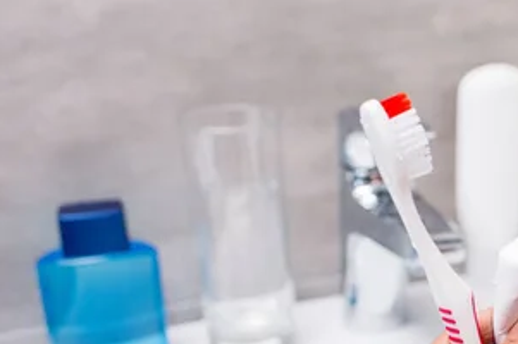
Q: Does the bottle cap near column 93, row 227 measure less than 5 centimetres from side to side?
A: Yep.
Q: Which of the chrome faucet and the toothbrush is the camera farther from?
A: The chrome faucet.
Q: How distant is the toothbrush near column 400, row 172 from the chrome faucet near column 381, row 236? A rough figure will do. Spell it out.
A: Nineteen centimetres.
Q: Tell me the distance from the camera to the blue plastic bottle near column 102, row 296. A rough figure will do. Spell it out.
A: One hundred two centimetres.
